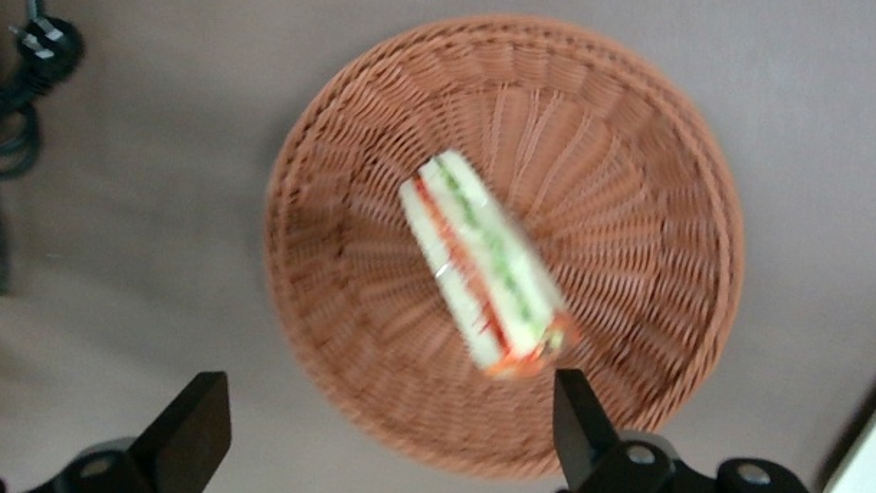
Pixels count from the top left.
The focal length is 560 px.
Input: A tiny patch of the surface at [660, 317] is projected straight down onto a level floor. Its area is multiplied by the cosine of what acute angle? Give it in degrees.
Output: Roughly 60 deg
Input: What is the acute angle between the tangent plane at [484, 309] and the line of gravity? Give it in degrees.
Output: Roughly 49 deg
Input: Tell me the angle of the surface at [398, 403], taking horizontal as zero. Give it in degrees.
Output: Roughly 62 deg
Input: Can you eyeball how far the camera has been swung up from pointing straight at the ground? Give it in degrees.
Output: Roughly 19 deg
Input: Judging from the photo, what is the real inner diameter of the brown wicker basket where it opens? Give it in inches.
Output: Roughly 11 inches
